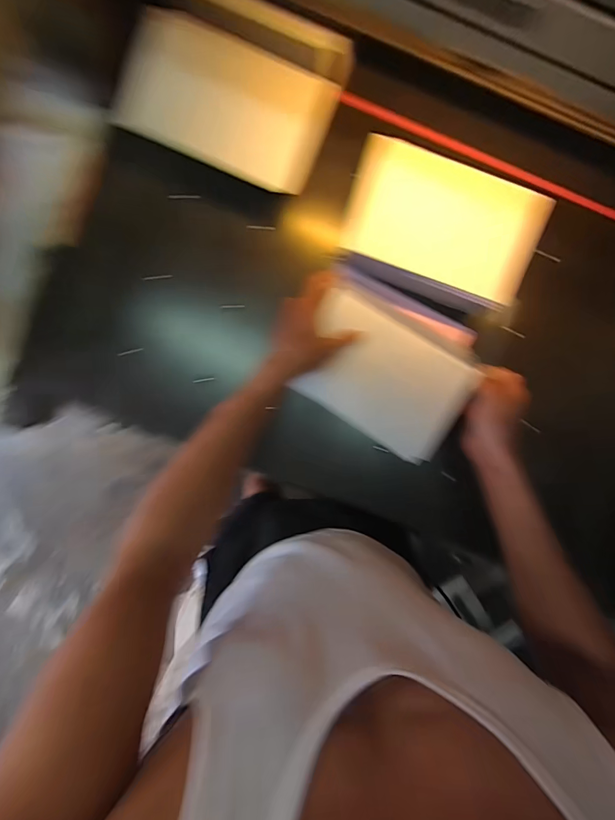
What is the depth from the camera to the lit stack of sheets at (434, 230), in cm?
47.6
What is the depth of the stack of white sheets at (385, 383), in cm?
46.4
